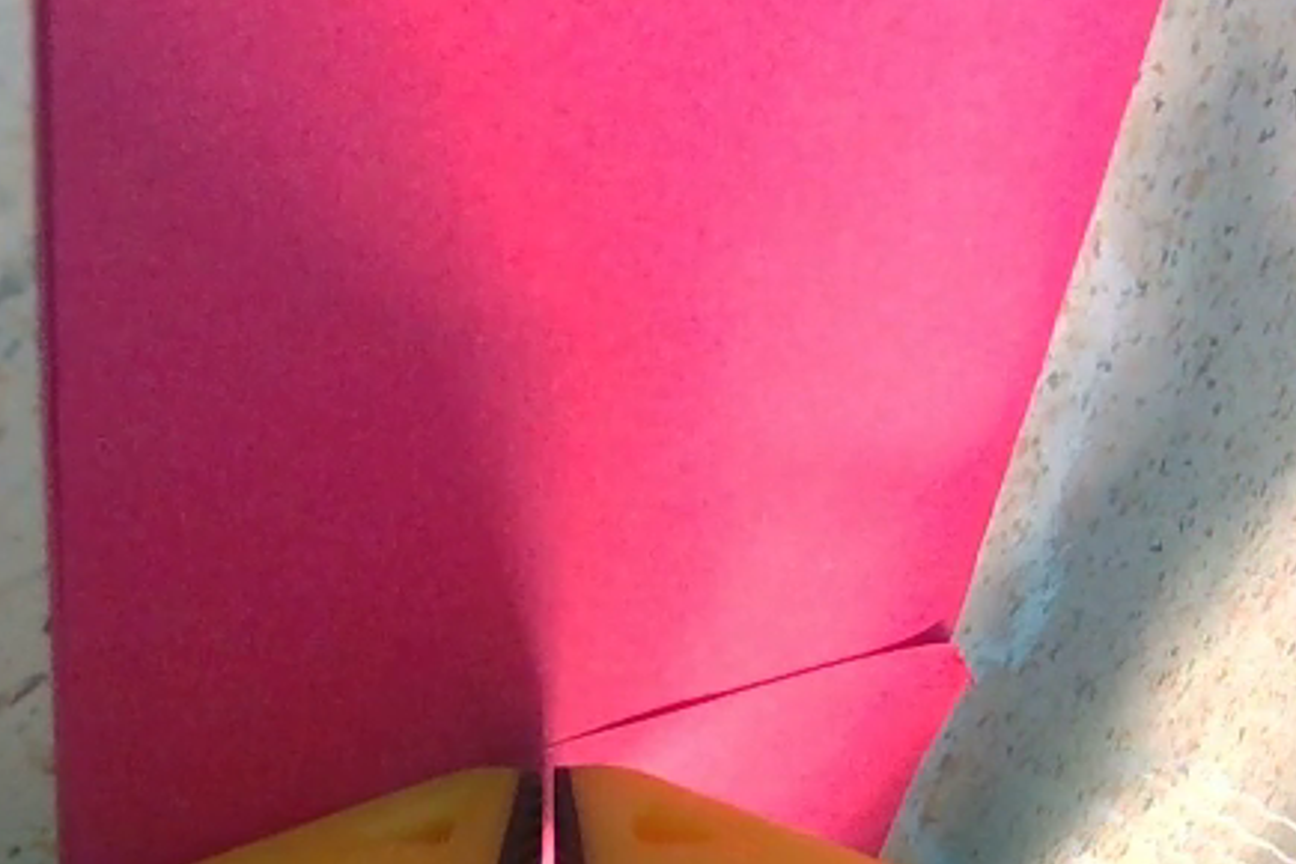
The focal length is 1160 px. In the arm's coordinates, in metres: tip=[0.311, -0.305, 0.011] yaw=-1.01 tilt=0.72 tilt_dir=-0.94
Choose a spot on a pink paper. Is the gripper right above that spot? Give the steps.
Pink paper: at (588, 87)
Going straight down, the gripper lands at: (529, 808)
Gap right in the picture ~ 0.004 m
Gap up in the picture ~ 0.058 m
Picture right, in the arm's axes = (cos(yaw), sin(yaw)) = (cos(-1.01), sin(-1.01)) = (0.532, -0.847)
Picture up, in the arm's axes = (-sin(yaw), cos(yaw)) = (0.847, 0.532)
Move = gap right * picture right + gap up * picture up = 0.004 * (0.532, -0.847) + 0.058 * (0.847, 0.532) = (0.051, 0.027) m
Target = tip + move = (0.311, -0.305) + (0.051, 0.027) = (0.362, -0.278) m
Distance to move = sqrt(0.051**2 + 0.027**2) = 0.058 m
Lined up (within 0.02 m)? 0.058 >= 0.02, so no
